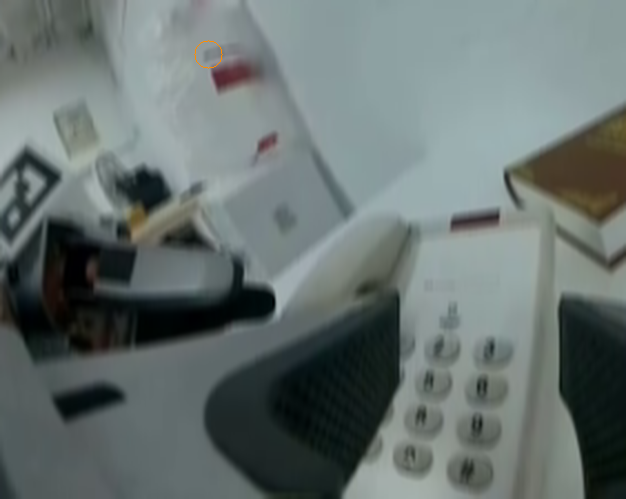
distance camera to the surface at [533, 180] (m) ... 0.25
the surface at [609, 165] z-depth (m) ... 0.20
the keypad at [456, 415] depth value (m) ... 0.15
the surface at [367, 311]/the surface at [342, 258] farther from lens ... surface at [342, 258]
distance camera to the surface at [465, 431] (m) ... 0.14
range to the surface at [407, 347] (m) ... 0.19
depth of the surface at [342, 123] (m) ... 0.78
